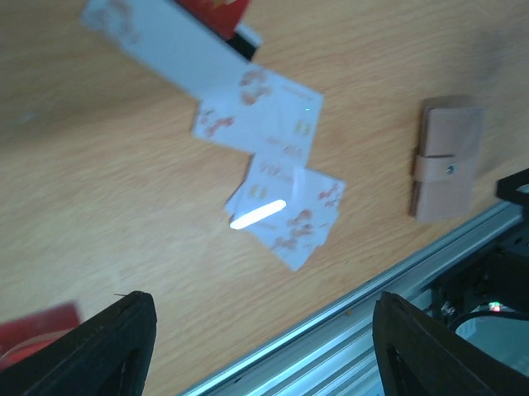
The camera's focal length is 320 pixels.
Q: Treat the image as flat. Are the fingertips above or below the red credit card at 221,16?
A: Below
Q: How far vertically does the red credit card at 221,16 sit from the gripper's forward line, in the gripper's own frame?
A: Up: 0.084 m
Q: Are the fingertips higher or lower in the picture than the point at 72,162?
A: Lower
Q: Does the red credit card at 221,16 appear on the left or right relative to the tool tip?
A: Left
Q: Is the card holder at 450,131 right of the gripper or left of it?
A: Right
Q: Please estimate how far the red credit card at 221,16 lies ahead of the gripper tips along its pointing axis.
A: 0.140 m
